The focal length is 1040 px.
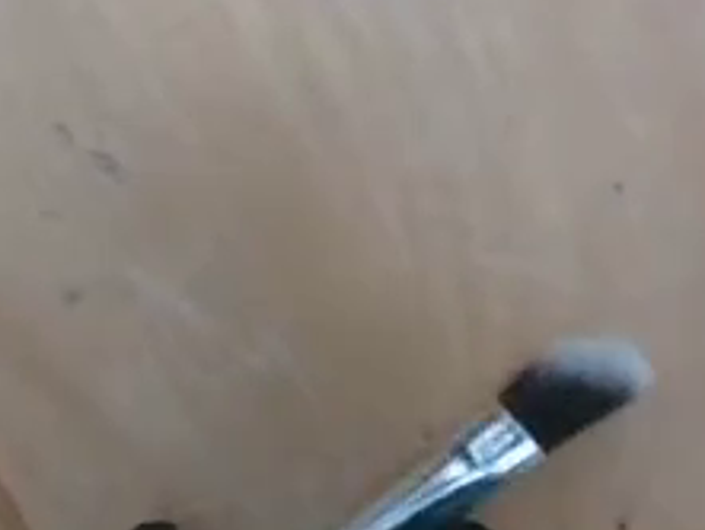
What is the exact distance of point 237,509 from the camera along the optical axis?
0.10 m

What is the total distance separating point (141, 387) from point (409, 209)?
0.03 m

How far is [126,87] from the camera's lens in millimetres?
97

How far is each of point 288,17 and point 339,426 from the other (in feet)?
0.13

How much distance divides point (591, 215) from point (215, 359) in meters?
0.04

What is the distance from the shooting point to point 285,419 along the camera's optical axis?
0.337 feet

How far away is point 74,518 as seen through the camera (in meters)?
0.10

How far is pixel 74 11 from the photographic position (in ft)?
0.31

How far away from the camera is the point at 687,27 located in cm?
10.3

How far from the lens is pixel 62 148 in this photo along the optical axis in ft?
0.32

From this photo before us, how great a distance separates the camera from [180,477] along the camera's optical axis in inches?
4.00

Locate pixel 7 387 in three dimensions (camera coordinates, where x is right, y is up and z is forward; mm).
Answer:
(-34, -12, 98)

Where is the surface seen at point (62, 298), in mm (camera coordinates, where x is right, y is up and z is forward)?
(-28, -3, 98)

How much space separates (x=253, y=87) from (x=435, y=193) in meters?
0.02

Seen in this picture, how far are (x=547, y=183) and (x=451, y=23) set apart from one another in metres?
0.02

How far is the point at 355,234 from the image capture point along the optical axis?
10.1 centimetres

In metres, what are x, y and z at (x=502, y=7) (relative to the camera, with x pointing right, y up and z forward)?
(0.013, 0.023, 0.100)

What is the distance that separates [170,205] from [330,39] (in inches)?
0.83
